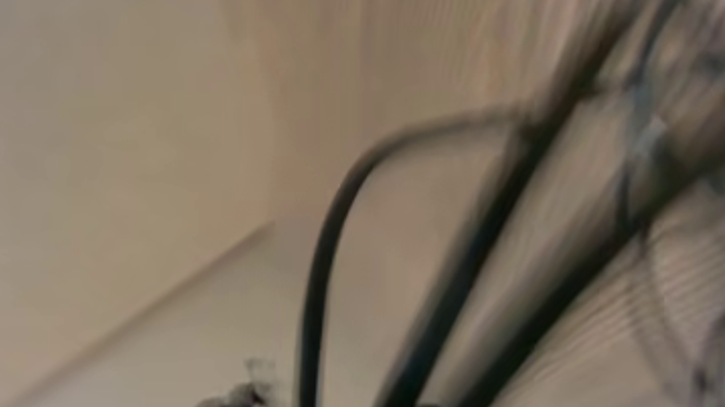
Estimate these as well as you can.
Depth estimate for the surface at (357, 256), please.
Somewhere near 74.5 centimeters.
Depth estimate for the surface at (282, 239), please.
Somewhere near 98.9 centimeters.
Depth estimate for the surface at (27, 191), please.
Somewhere near 56.9 centimeters.
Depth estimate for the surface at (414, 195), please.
Somewhere near 52.4 centimeters.
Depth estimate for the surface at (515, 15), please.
Somewhere near 31.1 centimeters.
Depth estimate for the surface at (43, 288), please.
Somewhere near 70.1 centimeters.
